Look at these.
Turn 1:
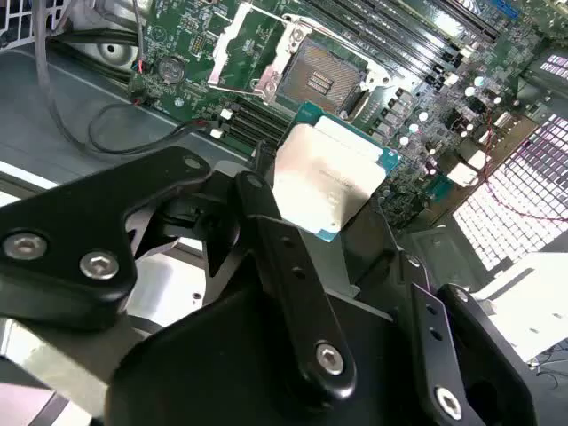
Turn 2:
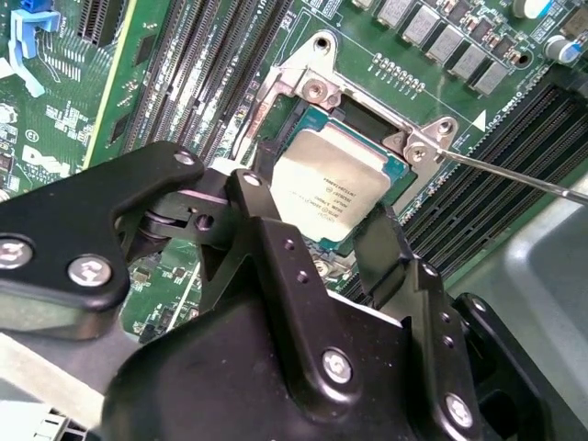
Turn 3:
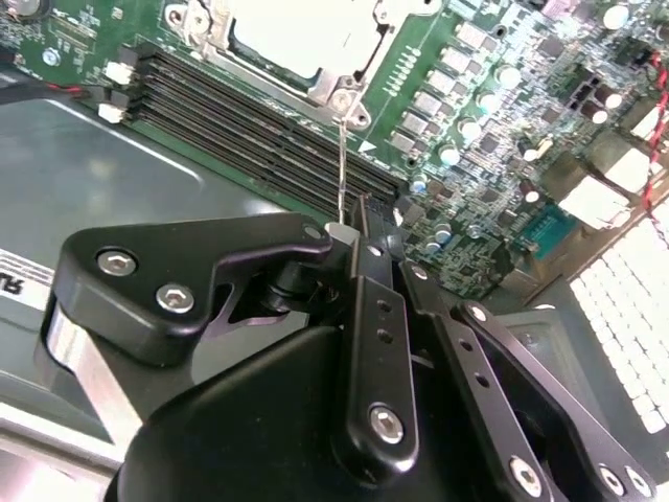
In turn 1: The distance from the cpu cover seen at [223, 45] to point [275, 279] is 20 cm.
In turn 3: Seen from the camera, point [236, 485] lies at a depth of 5 cm.
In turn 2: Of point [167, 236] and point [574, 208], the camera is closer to point [167, 236].
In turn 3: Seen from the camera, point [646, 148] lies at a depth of 16 cm.
